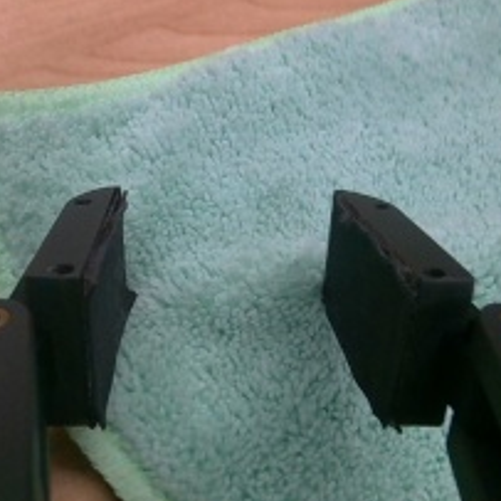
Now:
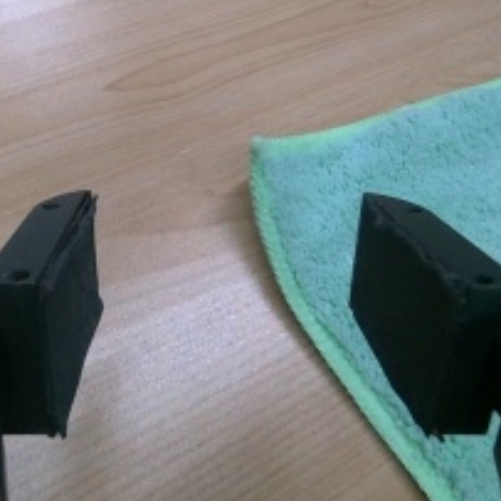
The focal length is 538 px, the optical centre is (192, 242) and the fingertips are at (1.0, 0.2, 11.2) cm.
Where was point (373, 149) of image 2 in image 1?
[179, 109]
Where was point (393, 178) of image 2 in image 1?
[207, 153]
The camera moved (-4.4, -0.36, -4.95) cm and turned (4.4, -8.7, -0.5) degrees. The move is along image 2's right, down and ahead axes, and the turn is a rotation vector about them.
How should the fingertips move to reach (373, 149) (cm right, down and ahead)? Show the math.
In image 1: (179, 109)
Lens distortion: small
Corrected for the turn = (179, 109) rotated by (-4.4, 8.7, 0.5) degrees = (262, 152)
Disparity in x = 262 − 373 = -111 px
Pixels from centre = 262 − 192 = 70 px
Depth = (focal length × move right − pixels from centre × move ahead) / disparity = (538 × (-4.4) − 70 × (-4.95)) / (-111) = (-2367.2 − (-346.5)) / (-111) = -2020.7 / (-111) = 18.2 cm
Right of the camera = (x − centre x) × depth / focal length = (373 − 192) × 18.2 / 538 = 6.1 cm
Down from the camera = (y − centre y) × depth / focal length = (149 − 242) × 18.2 / 538 = -3.1 cm
From the fingertips = (right, down, depth) − fingertips = (6.1, -3.1, 18.2) − (1.0, 0.2, 11.2) = (5.1, -3.3, 7.0) cm
Between the fingers? no
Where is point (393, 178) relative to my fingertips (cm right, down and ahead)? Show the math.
In image 1: (207, 153)
Lens distortion: small
Corrected for the turn = (207, 153) rotated by (-4.4, 8.7, 0.5) degrees = (290, 194)
Disparity in x = 290 − 393 = -103 px
Pixels from centre = 290 − 192 = 98 px
Depth = (focal length × move right − pixels from centre × move ahead) / disparity = (538 × (-4.4) − 98 × (-4.95)) / (-103) = (-2367.2 − (-485.1)) / (-103) = -1882.1 / (-103) = 18.3 cm
Right of the camera = (x − centre x) × depth / focal length = (393 − 192) × 18.3 / 538 = 6.8 cm
Down from the camera = (y − centre y) × depth / focal length = (178 − 242) × 18.3 / 538 = -2.2 cm
From the fingertips = (right, down, depth) − fingertips = (6.8, -2.2, 18.3) − (1.0, 0.2, 11.2) = (5.8, -2.4, 7.1) cm
Between the fingers? no
